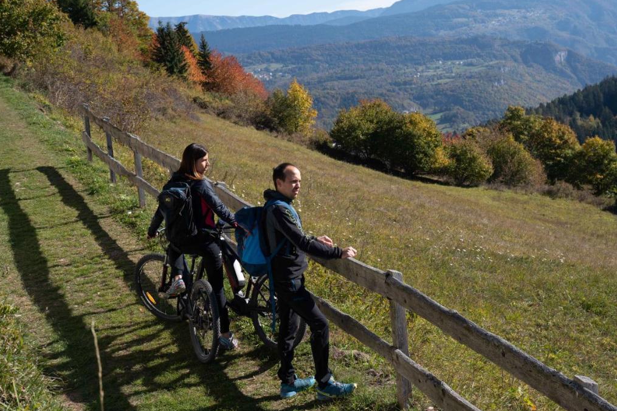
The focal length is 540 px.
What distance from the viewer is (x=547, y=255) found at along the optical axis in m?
18.7

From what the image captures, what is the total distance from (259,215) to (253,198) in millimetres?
10135

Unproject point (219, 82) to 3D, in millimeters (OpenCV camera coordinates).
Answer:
(-10490, -14484, 63540)

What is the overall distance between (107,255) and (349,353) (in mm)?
4629

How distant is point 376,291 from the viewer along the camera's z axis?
188 inches

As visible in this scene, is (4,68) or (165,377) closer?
(165,377)

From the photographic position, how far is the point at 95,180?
1231cm

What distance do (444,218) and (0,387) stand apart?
21950mm

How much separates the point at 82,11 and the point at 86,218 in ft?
154

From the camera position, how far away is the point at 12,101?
825 inches

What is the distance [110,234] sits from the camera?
9440mm

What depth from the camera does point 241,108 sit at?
53.6 meters

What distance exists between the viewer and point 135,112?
2326cm

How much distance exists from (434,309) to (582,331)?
839 cm

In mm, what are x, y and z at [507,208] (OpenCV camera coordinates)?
(14579, 224, 40022)

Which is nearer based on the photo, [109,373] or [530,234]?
[109,373]

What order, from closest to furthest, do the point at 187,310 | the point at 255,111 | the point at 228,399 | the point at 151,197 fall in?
the point at 228,399 < the point at 187,310 < the point at 151,197 < the point at 255,111

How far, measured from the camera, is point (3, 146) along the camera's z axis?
50.1ft

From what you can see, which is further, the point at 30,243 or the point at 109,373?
the point at 30,243

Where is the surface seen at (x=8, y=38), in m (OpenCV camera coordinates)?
(-14.25, -7.93, 25.33)

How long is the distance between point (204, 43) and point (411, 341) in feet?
201

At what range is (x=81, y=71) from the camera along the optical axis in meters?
25.2

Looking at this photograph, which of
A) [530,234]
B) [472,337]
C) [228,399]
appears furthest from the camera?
[530,234]
